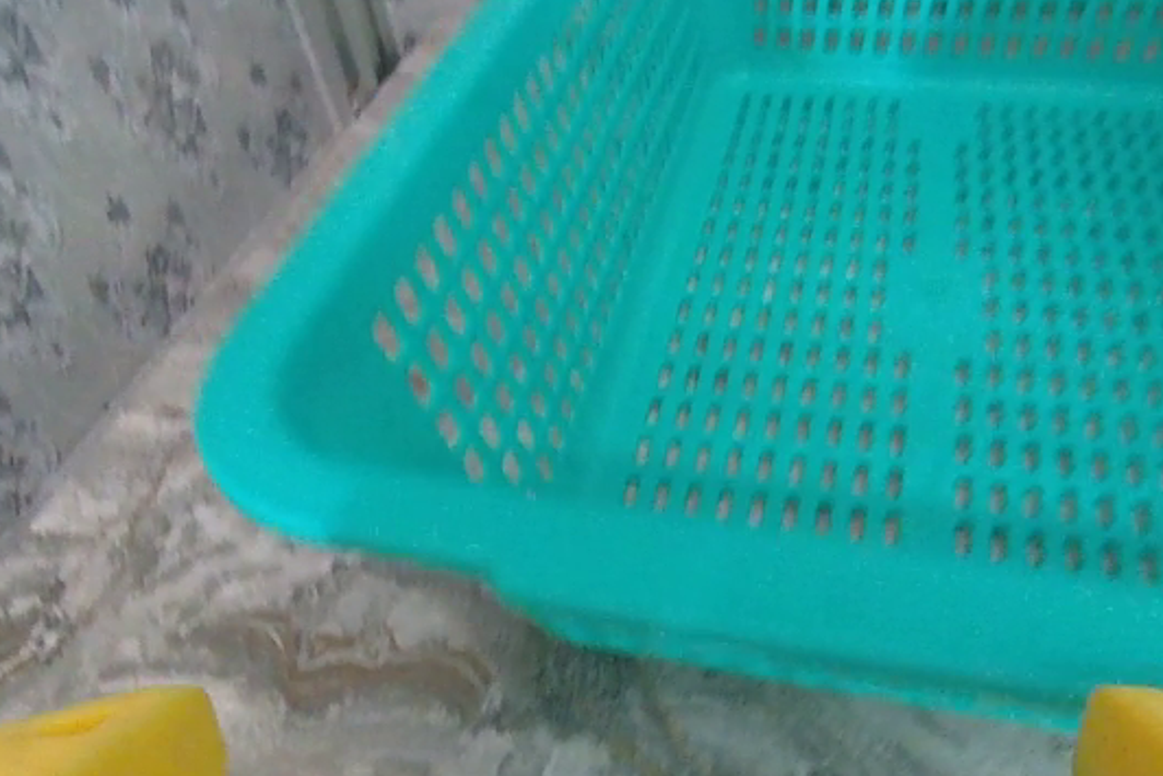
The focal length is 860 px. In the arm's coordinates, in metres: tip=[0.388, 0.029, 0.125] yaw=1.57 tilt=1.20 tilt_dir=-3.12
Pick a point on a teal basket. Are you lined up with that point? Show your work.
Teal basket: at (844, 324)
Going straight down, the gripper lands: below the picture
Offset right in the picture ≈ 0.059 m
Offset up in the picture ≈ 0.178 m
Picture right, in the arm's axes = (cos(yaw), sin(yaw)) = (cos(1.57), sin(1.57)) = (0.001, 1.000)
Picture up, in the arm's axes = (-sin(yaw), cos(yaw)) = (-1.000, 0.001)
Move = offset right × picture right + offset up × picture up = 0.059 × (0.001, 1.000) + 0.178 × (-1.000, 0.001) = (-0.178, 0.059) m
New position = tip + move = (0.388, 0.029) + (-0.178, 0.059) = (0.210, 0.088) m
Distance to move = √((-0.178)² + 0.059²) = 0.188 m
Lined up (within 0.02 m)? 0.188 ≥ 0.02, so no
